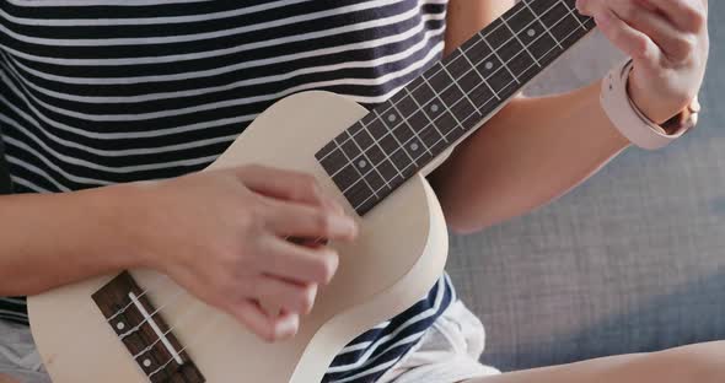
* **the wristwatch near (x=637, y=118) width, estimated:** 6 cm
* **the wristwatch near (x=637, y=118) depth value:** 107 cm
